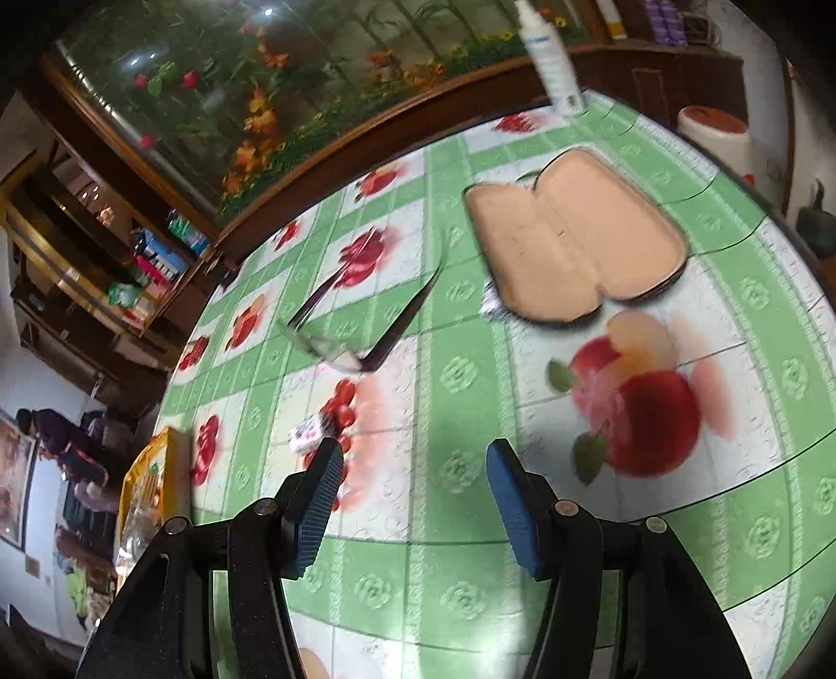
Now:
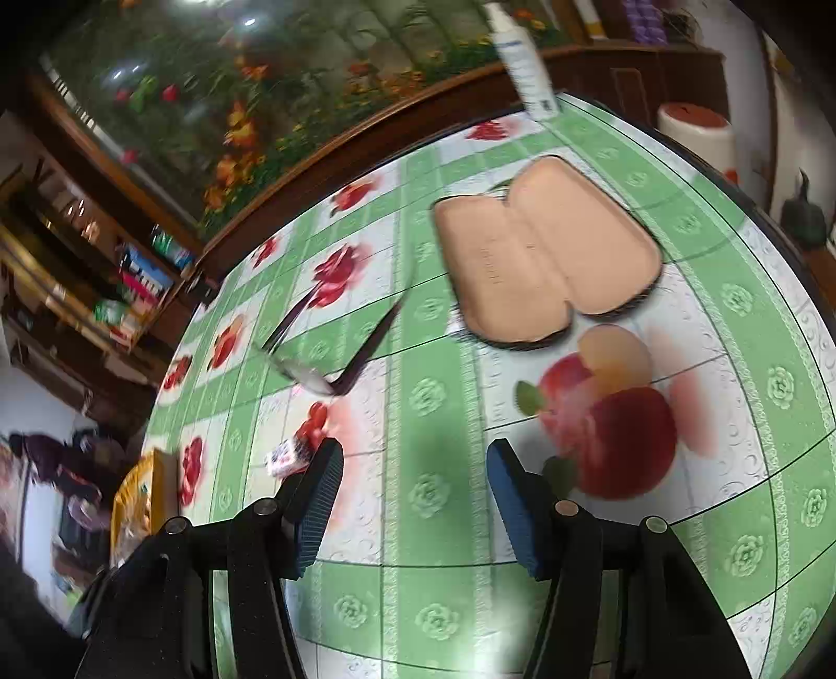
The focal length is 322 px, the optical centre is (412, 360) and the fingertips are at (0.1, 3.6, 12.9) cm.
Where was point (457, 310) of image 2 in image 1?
[491, 289]
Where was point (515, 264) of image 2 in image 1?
[547, 249]
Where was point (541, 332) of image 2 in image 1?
[574, 312]
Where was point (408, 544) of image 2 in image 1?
[437, 520]
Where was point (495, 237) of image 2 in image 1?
[526, 224]
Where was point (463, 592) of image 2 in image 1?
[492, 569]
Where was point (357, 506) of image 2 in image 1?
[384, 482]
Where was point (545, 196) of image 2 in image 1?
[574, 186]
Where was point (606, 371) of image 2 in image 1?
[633, 353]
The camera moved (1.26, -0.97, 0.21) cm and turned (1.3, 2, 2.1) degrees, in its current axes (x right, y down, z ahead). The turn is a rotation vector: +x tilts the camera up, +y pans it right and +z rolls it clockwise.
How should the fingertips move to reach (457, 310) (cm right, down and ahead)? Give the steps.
Same point in image 1: (491, 289)
Lens distortion: too large to triangulate
Depth by eye ≈ 16.1 cm
Right of the camera = (x - centre x) · depth / focal length = (457 - 412) · 16.1 / 322 = 2.3 cm
Down from the camera = (y - centre y) · depth / focal length = (310 - 360) · 16.1 / 322 = -2.5 cm
From the fingertips = (right, down, depth) - fingertips = (2.3, -2.5, 16.1) - (0.1, 3.6, 12.9) = (2.2, -6.1, 3.2) cm
Between the fingers? no
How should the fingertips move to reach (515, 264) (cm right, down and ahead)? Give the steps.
Same point in image 1: (547, 249)
Lens distortion: too large to triangulate
Depth by eye ≈ 19.2 cm
Right of the camera ≈ 6.6 cm
Down from the camera ≈ -6.2 cm
From the fingertips = (right, down, depth) - fingertips = (6.6, -6.2, 19.2) - (0.1, 3.6, 12.9) = (6.5, -9.8, 6.3) cm
Between the fingers? no
